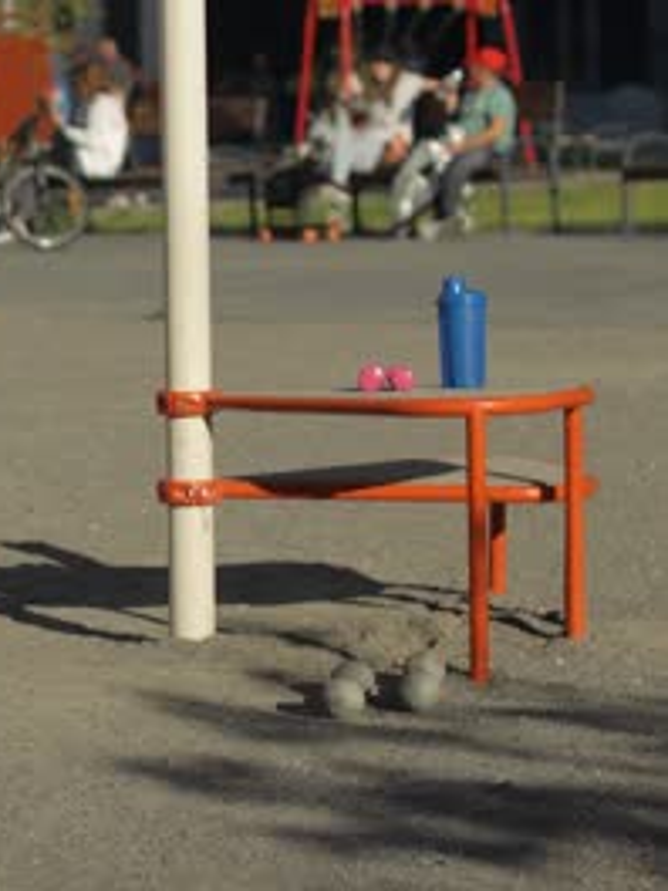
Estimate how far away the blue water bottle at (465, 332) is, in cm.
954.7
